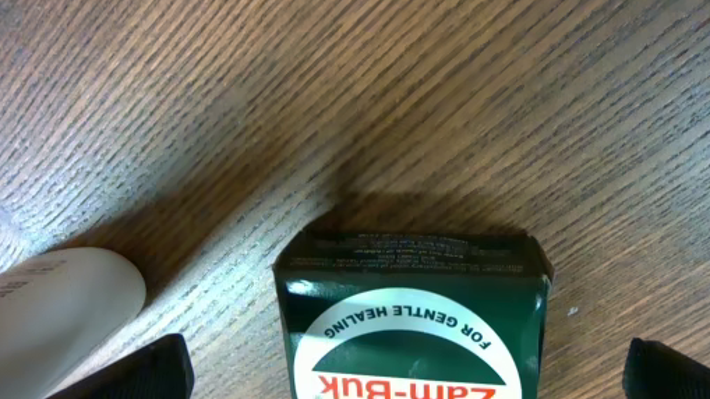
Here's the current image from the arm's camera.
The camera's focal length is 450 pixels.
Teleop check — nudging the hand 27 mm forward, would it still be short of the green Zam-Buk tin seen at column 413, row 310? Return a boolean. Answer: false
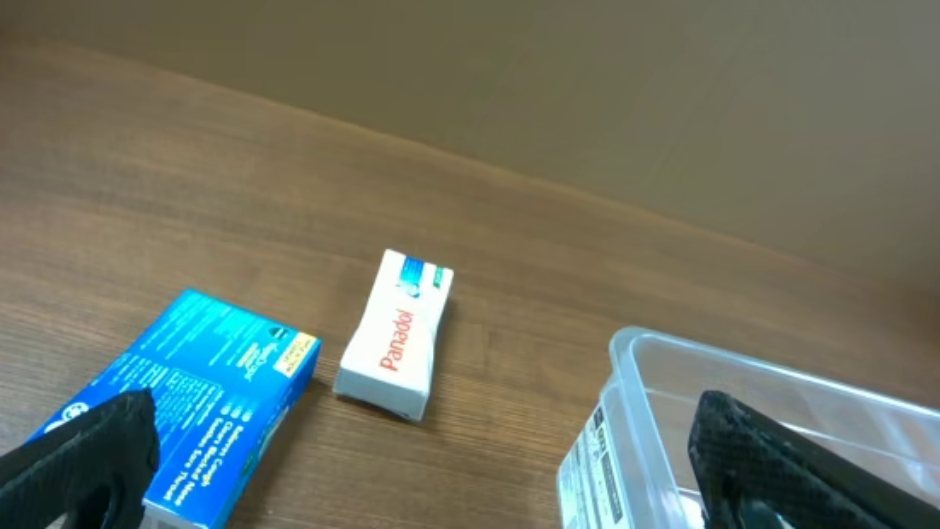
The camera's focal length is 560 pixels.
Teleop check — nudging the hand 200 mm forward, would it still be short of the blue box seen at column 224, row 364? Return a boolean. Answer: false
